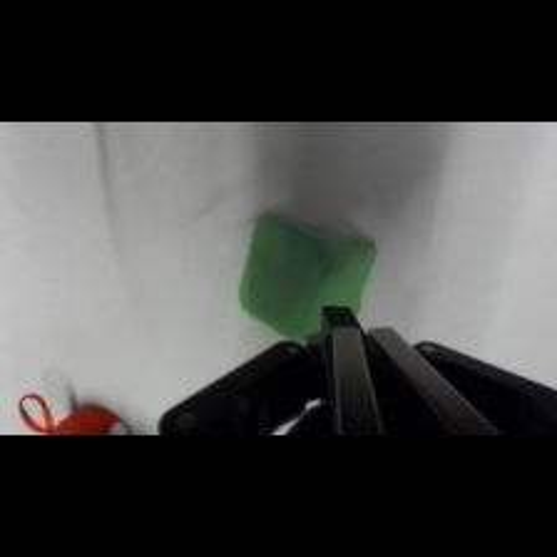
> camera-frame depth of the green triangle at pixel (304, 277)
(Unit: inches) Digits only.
8.2
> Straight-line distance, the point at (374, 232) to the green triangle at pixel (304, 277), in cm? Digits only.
7.5
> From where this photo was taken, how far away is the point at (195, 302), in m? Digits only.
0.250
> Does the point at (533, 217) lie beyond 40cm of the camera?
No
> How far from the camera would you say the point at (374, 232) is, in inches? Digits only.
9.4
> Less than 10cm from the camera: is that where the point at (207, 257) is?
No
